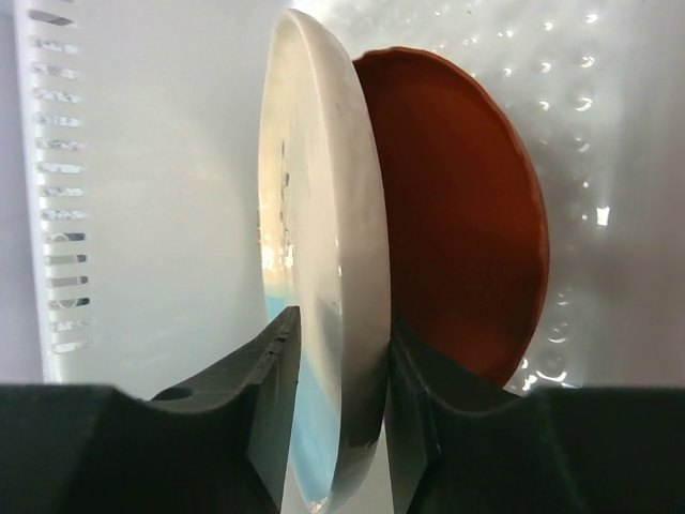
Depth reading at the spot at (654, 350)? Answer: 0.175m.
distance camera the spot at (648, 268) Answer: 0.174m.
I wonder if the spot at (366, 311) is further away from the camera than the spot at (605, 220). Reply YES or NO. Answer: NO.
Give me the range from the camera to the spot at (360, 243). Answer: 0.109m.
